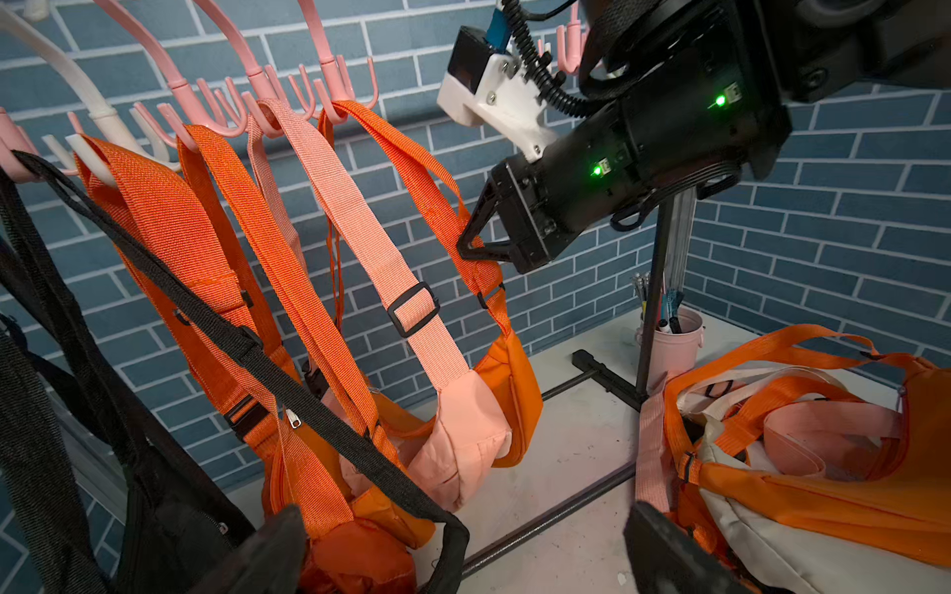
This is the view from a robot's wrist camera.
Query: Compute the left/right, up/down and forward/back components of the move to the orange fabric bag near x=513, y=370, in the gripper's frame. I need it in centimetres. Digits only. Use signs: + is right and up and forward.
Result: +4.3, -8.2, +17.8
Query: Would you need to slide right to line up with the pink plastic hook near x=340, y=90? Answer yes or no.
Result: no
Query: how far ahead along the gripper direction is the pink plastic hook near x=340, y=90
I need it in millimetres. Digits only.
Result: 256
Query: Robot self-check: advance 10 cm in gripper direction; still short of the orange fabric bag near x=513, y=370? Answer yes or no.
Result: yes
